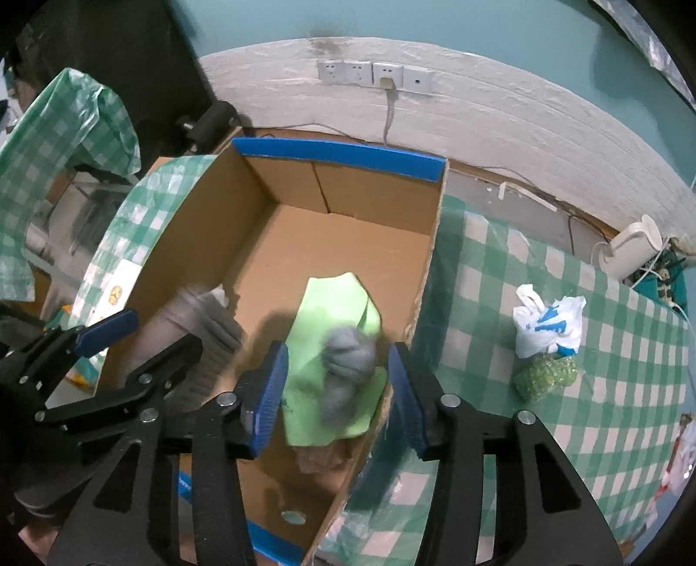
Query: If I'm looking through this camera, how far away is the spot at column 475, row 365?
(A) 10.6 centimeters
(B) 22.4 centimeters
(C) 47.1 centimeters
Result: (B) 22.4 centimeters
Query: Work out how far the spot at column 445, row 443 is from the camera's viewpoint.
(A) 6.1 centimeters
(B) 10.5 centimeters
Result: (A) 6.1 centimeters
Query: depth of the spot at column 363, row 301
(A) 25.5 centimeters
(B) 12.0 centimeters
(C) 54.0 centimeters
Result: (A) 25.5 centimeters
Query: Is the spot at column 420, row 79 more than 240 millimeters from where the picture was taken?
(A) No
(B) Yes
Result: (B) Yes
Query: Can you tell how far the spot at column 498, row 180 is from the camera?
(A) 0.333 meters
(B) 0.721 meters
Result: (B) 0.721 meters
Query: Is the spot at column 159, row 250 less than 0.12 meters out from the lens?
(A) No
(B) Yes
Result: (A) No
